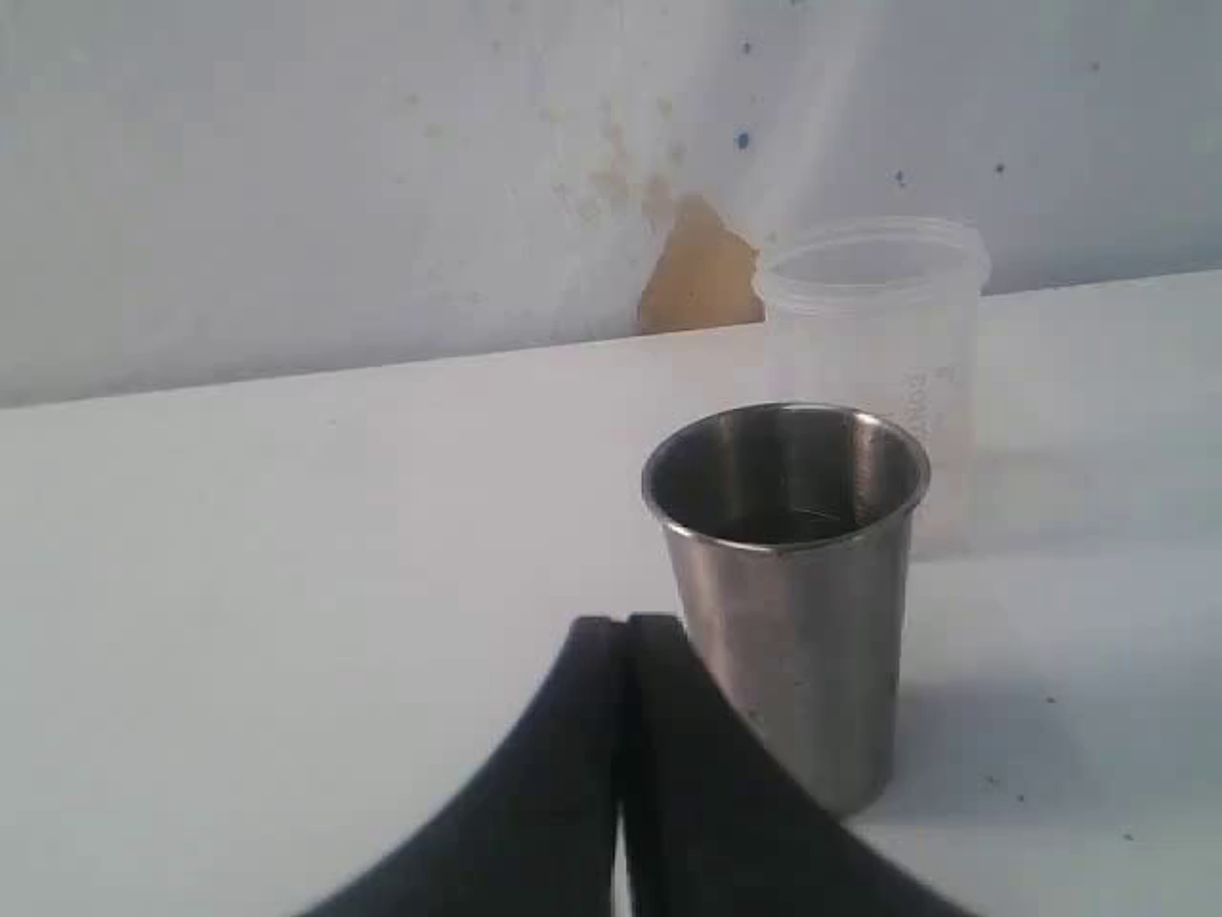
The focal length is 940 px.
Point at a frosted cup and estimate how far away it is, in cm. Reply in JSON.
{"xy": [881, 365], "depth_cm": 40.7}
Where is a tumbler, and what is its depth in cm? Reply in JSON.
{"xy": [791, 583], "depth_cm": 26.9}
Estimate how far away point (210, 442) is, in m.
0.69
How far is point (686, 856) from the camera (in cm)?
6.7
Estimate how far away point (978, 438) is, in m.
0.54
